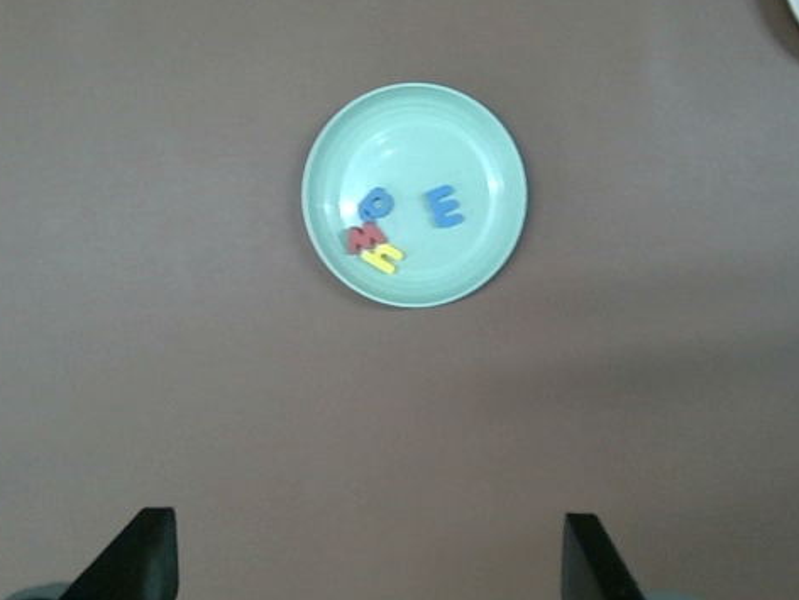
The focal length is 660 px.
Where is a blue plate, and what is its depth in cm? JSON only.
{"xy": [413, 161], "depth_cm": 60.5}
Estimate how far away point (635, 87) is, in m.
0.611
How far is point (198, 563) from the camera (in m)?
0.632
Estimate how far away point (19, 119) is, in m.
0.600
